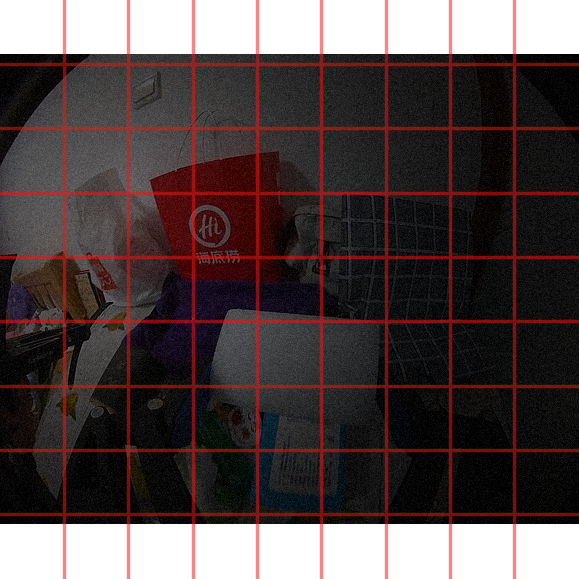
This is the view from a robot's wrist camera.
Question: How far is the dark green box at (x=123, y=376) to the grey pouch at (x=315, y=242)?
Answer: 39.2 cm

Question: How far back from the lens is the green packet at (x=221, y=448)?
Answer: 21.4 cm

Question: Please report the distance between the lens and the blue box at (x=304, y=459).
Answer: 17.5 cm

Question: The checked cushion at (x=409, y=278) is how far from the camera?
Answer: 33.4 cm

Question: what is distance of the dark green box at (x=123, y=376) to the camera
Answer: 23.9 cm

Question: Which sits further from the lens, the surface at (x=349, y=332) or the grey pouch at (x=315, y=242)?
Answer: the grey pouch at (x=315, y=242)

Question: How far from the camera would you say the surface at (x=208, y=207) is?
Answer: 34.8 cm

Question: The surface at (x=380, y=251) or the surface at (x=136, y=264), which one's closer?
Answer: the surface at (x=380, y=251)

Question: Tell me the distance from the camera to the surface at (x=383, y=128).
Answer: 32.6 cm

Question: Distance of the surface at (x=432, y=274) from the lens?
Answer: 33.3 cm

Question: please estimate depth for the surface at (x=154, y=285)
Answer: 43.5 cm

